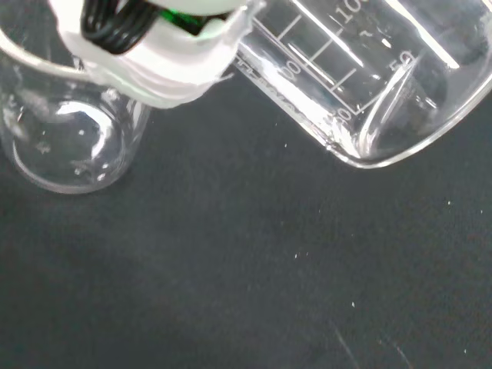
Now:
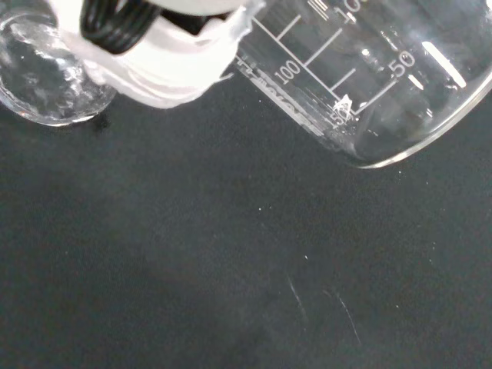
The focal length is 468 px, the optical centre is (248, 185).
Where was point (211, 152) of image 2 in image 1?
[237, 202]
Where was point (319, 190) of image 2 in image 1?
[359, 230]
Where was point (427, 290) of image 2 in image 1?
out of view
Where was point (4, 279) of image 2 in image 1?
[31, 352]
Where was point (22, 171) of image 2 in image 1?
[47, 240]
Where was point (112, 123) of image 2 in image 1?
[135, 183]
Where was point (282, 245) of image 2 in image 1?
[324, 293]
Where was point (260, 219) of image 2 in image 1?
[297, 267]
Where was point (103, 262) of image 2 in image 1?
[131, 327]
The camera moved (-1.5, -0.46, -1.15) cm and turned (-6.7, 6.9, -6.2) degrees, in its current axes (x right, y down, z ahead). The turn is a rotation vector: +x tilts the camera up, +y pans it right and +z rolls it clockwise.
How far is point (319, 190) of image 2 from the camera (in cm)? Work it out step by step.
Same point in image 1: (359, 230)
Lens distortion: small
Corrected for the turn = (359, 230) rotated by (6.7, -6.9, 6.2) degrees = (298, 183)
Shift in x = 298 - 319 = -21 px
Pixels from centre = 298 - 248 = 50 px
Depth = (focal length * move right - pixels from centre * move ahead) / shift = (468 * (-1.5) - 50 * (-1.15)) / (-21) = (-702 - (-57.5)) / (-21) = -644.5 / (-21) = 30.7 cm
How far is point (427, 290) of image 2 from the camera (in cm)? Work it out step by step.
Same point in image 1: out of view, so can't triangulate
Depth ≈ 33.4 cm
